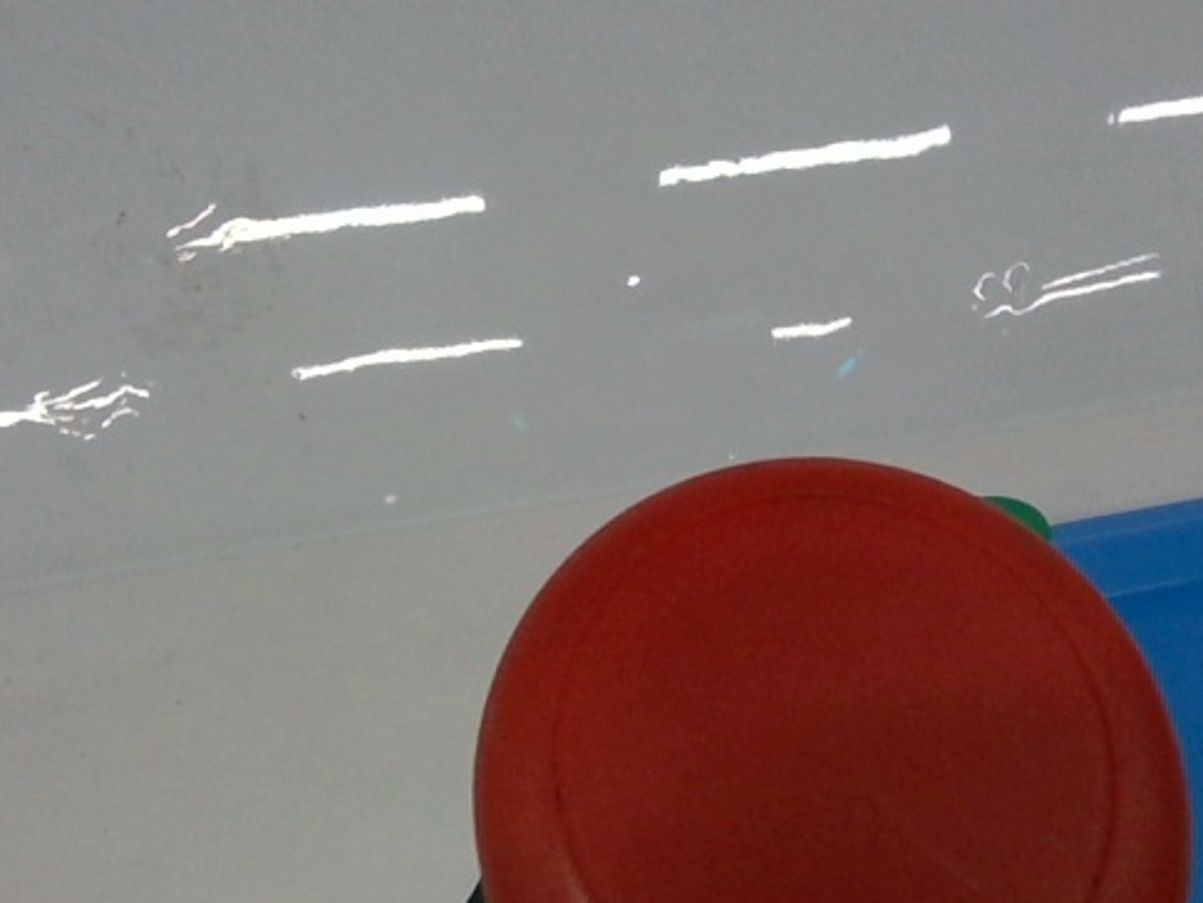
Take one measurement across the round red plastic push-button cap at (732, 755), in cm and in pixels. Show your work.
Actual span: about 4.6 cm
Endpoints: (479, 755), (1176, 755)
Span in pixels = 1176 - 479 = 697 px
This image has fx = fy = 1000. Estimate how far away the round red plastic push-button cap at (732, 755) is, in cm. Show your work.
Distance = focal length * actual span / span in pixels = 1000 * 4.6 / 697 = 6.6 cm
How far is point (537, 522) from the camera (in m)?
0.560
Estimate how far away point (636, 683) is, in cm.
6.6
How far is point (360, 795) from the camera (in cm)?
40.6
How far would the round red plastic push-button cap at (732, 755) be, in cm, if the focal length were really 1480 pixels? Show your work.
Distance = focal length * actual span / span in pixels = 1480 * 4.6 / 697 = 9.8 cm
